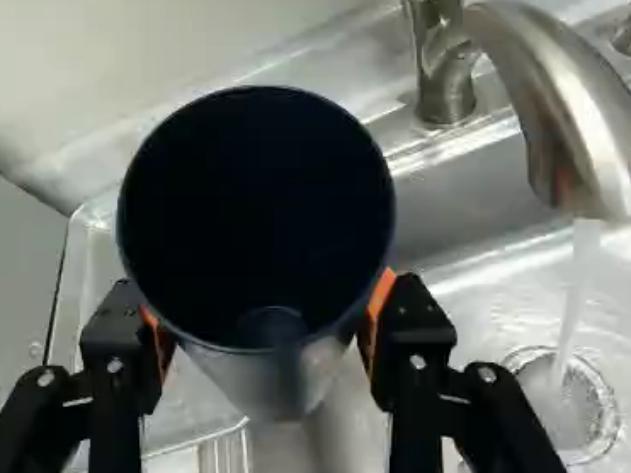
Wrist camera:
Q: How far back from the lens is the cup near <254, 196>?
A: About 17.0 cm.
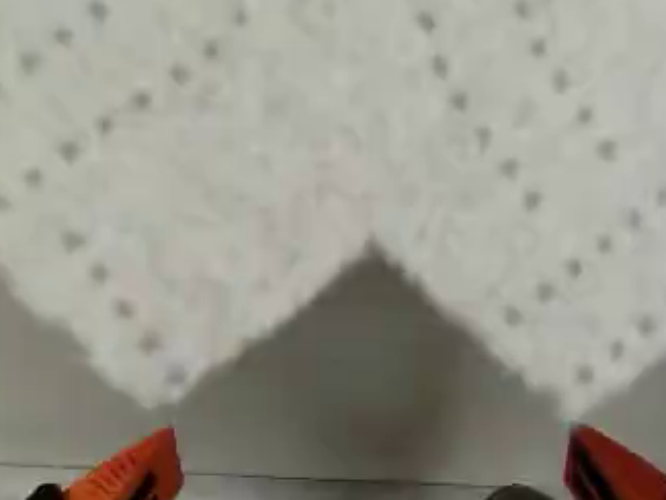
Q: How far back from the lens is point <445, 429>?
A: About 33.3 cm.
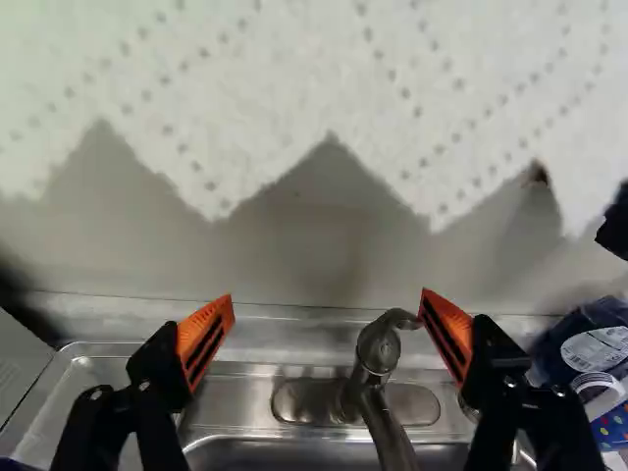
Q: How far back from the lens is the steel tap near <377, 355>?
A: About 25.0 cm.
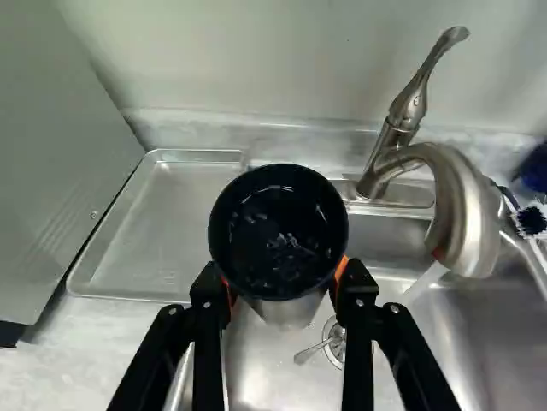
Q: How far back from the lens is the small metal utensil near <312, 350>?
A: About 45.1 cm.
